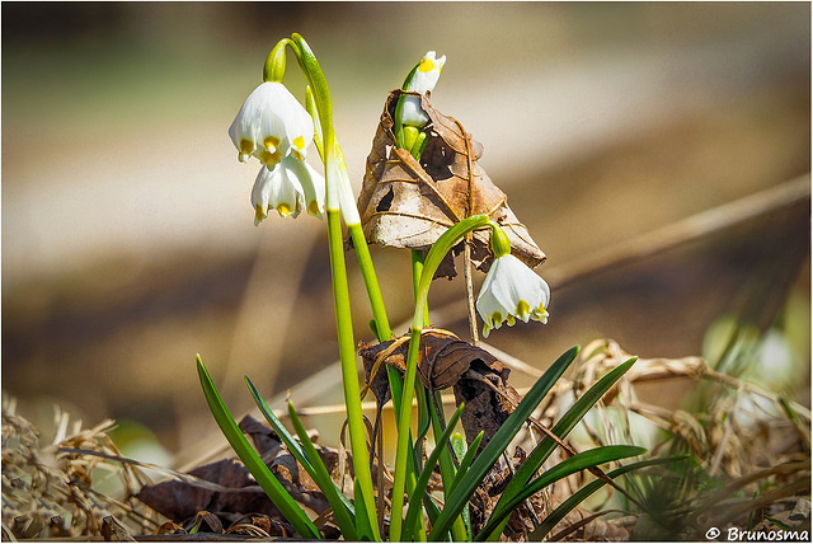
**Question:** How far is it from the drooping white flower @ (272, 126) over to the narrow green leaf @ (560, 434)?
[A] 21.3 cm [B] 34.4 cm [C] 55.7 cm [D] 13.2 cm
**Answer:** D

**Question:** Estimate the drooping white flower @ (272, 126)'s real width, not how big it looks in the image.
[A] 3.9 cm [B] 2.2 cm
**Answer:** B

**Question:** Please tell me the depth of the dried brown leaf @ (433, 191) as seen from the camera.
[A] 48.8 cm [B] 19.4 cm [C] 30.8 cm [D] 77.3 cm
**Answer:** C

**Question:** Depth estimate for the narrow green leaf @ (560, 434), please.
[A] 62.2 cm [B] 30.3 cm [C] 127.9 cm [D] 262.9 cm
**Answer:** B

